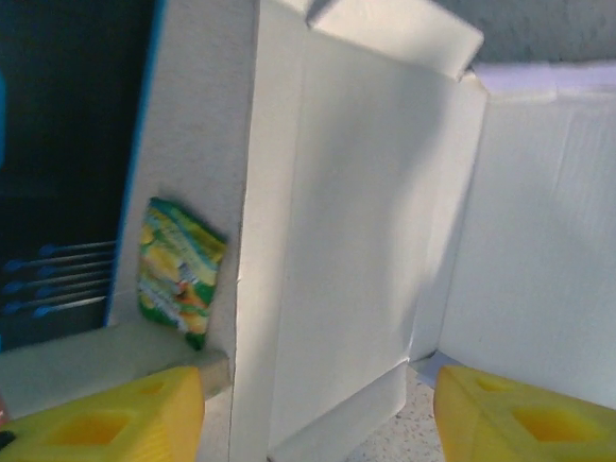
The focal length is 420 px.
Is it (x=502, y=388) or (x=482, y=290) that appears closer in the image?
(x=502, y=388)

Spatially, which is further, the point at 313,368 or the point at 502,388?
the point at 313,368

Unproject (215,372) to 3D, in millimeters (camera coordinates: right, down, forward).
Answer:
(-103, 156, 458)

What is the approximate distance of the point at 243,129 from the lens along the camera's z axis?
0.416m

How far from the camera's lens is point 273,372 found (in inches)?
7.34

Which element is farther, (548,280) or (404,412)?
(404,412)

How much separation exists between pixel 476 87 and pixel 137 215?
465 millimetres

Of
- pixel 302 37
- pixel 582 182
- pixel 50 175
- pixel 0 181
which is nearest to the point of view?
pixel 302 37

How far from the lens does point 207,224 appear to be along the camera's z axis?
0.472 m

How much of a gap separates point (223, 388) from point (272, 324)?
1.103ft

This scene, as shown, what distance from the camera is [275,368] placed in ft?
0.613

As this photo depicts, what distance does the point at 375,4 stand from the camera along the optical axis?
0.162 meters

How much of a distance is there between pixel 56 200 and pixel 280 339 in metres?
0.493

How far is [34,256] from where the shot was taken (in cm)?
56.9

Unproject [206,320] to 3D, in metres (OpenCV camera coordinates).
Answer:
(-0.117, 0.103, 0.478)

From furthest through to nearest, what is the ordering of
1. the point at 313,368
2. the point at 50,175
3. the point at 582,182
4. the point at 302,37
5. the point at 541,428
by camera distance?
1. the point at 50,175
2. the point at 582,182
3. the point at 313,368
4. the point at 302,37
5. the point at 541,428

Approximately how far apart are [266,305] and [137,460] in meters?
0.110

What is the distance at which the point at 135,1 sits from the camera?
486 mm

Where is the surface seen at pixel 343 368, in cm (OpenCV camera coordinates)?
(2.0, 7.6, 23.1)

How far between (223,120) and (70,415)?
393 mm

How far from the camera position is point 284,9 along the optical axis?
144mm

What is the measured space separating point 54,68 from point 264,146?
440mm

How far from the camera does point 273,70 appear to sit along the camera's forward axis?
0.479 feet
